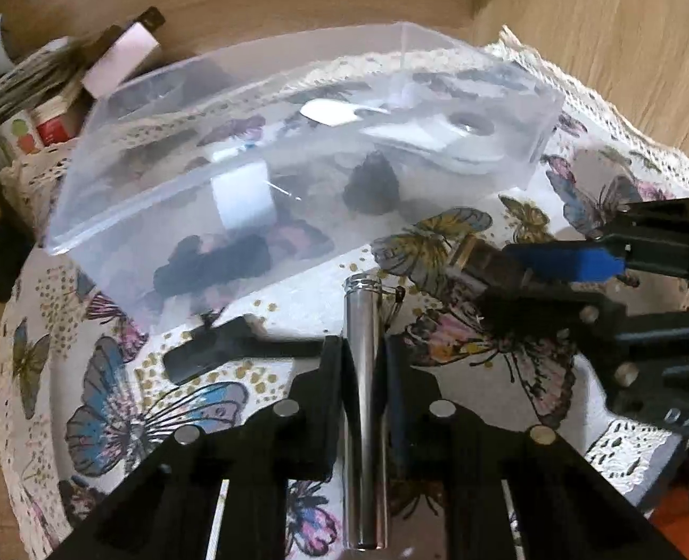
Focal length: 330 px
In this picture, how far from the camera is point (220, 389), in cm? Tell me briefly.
Approximately 12.4 centimeters.
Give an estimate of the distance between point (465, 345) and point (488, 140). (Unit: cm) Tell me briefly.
Looks like 10.1 centimeters.
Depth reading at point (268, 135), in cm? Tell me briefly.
About 22.9 centimeters from the camera.
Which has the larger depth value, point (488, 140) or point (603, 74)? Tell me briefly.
Point (603, 74) lies farther out.
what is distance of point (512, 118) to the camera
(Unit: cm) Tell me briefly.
Depth: 13.5 centimeters.
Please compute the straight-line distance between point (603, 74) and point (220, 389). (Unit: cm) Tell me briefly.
Roughly 45.0 centimeters in a straight line.
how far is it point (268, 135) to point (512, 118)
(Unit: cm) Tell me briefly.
That's roughly 17.4 centimeters.
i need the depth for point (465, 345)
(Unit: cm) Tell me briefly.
Looks like 13.4 centimeters.
